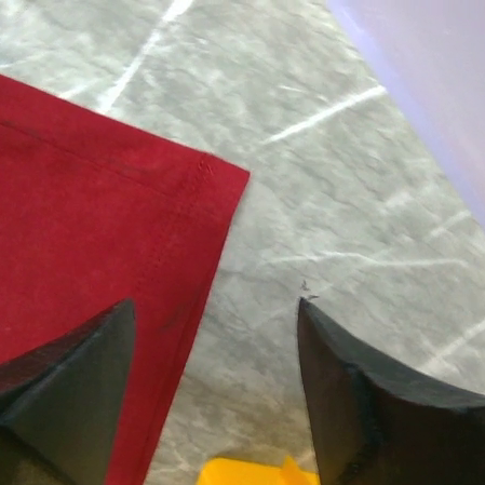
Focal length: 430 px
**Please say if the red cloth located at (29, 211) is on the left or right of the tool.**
left

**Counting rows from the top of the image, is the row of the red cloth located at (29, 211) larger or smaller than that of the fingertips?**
smaller

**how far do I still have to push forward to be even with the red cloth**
approximately 3.7 cm

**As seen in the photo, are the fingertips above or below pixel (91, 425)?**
above

